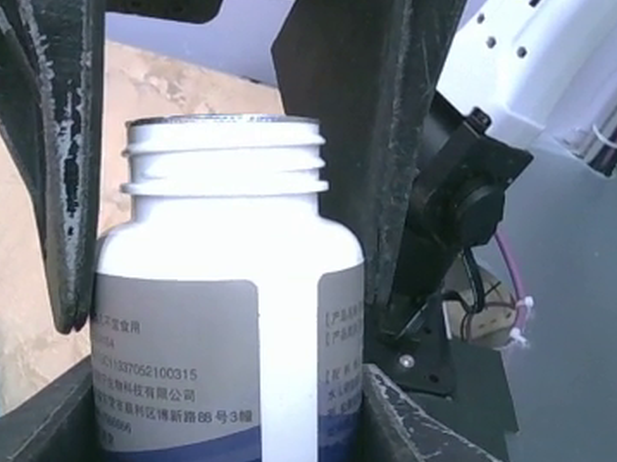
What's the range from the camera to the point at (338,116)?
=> Close to 13.9 cm.
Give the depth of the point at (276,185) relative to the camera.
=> The depth is 10.6 cm.
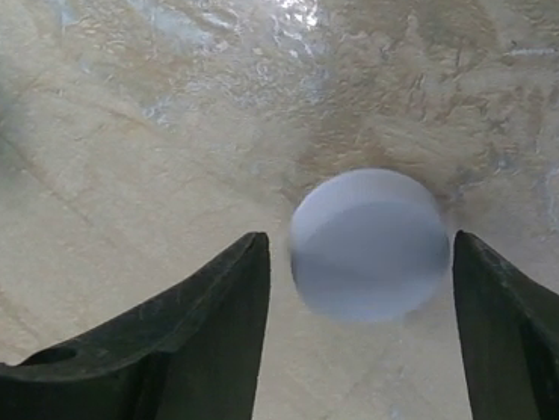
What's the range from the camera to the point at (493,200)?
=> Close to 14.7 cm.
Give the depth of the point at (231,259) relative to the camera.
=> The depth is 12.5 cm.
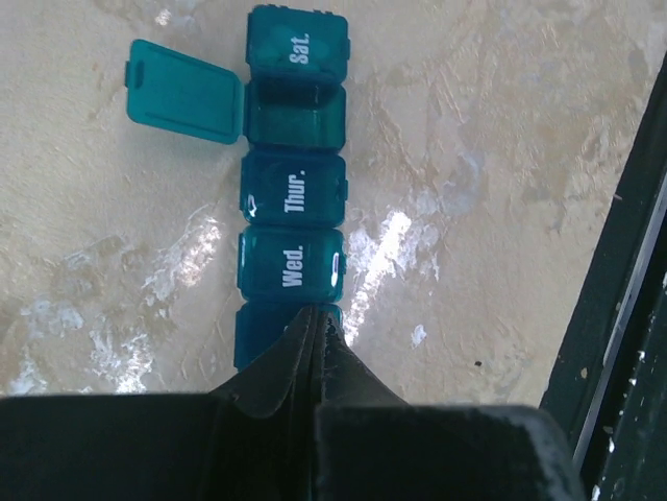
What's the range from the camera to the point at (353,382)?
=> Close to 8.4 cm.
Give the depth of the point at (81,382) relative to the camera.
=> The depth is 15.6 cm.
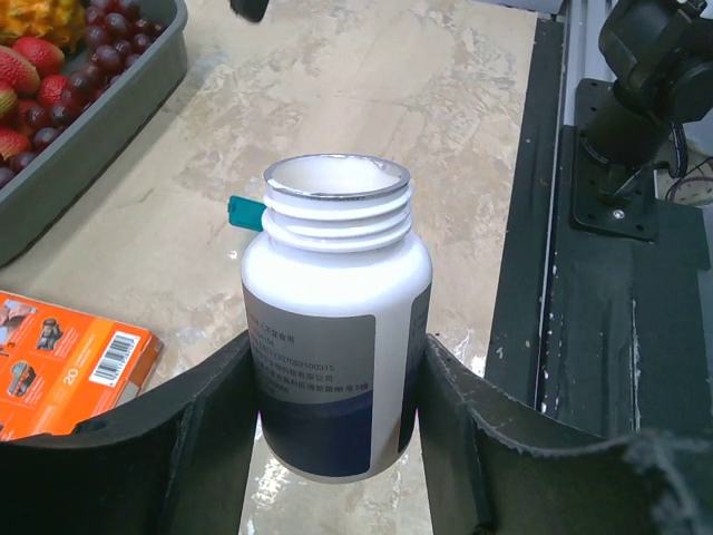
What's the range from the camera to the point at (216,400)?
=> Close to 9.7 cm.
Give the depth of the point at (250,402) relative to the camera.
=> The depth is 12.6 cm.
